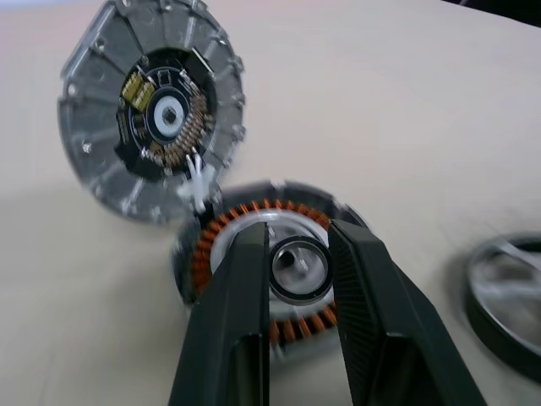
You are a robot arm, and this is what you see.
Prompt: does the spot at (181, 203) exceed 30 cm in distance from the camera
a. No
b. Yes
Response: a. No

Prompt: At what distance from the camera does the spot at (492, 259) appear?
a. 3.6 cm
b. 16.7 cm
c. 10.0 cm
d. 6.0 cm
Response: b. 16.7 cm

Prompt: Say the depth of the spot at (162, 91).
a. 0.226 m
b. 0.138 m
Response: b. 0.138 m

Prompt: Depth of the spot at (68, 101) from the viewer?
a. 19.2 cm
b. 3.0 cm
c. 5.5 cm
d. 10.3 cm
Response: d. 10.3 cm

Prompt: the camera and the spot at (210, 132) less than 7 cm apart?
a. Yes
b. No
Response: b. No

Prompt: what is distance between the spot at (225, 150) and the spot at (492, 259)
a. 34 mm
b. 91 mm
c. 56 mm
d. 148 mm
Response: d. 148 mm

